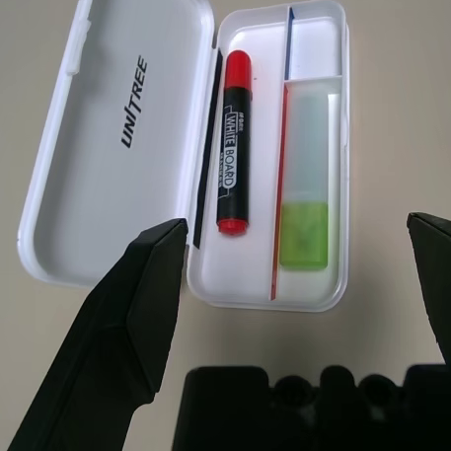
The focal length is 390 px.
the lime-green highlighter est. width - 24 millimeters
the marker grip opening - 16 millimeters
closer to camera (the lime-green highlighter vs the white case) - The white case
